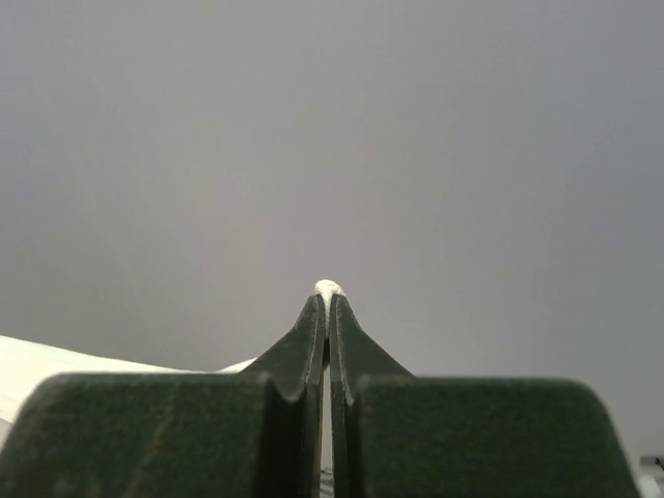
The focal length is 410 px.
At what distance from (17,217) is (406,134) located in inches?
25.78

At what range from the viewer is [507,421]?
32 millimetres

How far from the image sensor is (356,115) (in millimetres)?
501

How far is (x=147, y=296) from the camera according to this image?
694 millimetres

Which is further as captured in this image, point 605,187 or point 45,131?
point 45,131

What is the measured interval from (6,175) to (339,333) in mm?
770

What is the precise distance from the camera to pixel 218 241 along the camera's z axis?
620 mm

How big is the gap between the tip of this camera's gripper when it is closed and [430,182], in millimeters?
404

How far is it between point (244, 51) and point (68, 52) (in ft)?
0.82

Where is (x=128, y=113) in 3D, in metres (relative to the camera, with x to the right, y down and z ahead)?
(-0.284, -0.195, 0.561)

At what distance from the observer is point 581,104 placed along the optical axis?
0.45 metres

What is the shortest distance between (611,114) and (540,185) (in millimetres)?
101

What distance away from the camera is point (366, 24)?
1.498ft

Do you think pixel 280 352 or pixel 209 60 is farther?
pixel 209 60

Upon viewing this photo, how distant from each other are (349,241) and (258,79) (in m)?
0.24

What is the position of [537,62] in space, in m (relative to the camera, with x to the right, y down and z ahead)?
(0.223, -0.207, 0.437)

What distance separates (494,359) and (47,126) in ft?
2.46

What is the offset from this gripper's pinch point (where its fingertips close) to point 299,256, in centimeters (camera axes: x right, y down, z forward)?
(-4.7, -1.5, 45.3)

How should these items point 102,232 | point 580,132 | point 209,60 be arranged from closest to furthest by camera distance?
point 580,132, point 209,60, point 102,232

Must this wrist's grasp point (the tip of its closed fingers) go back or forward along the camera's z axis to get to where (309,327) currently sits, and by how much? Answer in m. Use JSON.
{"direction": "back", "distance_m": 0.039}

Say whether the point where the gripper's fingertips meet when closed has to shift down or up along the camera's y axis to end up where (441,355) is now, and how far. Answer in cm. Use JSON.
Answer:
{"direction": "down", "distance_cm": 13.6}

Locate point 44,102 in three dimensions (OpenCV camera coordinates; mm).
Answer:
(-415, -218, 580)

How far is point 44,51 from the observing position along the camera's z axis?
548mm

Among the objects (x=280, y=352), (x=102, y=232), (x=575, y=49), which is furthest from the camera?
(x=102, y=232)

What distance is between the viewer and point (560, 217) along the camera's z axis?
50.1 cm

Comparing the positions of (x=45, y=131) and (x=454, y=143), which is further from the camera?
(x=45, y=131)

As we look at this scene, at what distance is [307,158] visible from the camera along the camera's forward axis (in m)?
0.54
